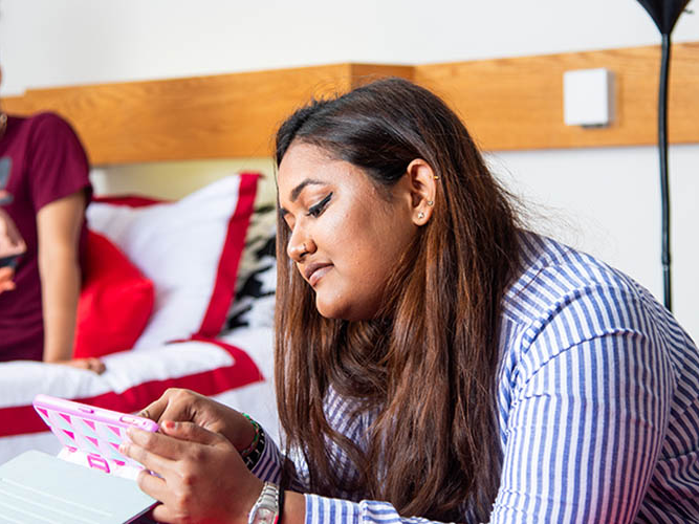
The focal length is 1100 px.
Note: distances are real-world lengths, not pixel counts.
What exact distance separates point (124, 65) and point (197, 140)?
0.39 m

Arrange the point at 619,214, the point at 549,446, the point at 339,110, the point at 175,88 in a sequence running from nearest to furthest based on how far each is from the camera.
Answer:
the point at 549,446
the point at 339,110
the point at 619,214
the point at 175,88

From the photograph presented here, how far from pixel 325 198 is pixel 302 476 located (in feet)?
1.20

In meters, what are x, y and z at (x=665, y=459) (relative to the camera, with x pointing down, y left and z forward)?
(0.19, -0.30, 1.06)

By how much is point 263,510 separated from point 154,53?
194cm

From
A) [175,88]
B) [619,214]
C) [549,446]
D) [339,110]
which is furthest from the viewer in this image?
[175,88]

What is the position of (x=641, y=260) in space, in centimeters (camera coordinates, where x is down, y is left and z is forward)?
(0, -55, 212)

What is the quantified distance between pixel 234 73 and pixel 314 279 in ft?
4.67

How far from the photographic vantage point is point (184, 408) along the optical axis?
1181mm

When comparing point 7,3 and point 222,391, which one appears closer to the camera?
point 222,391

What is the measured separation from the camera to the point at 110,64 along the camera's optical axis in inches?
110

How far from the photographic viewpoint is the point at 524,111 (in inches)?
85.6

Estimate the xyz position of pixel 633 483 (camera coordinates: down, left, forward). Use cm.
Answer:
(19, -24, 96)

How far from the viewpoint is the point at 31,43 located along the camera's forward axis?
2.93 m

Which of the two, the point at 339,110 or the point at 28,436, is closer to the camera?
the point at 339,110

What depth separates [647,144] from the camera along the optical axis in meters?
2.07

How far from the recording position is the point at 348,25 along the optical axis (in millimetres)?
2448

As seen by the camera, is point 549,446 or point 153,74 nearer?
point 549,446

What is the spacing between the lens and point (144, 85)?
102 inches

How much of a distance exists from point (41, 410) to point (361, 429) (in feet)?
1.18

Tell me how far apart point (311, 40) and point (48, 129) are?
64cm

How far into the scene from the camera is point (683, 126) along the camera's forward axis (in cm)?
203

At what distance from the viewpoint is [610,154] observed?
2.13 metres
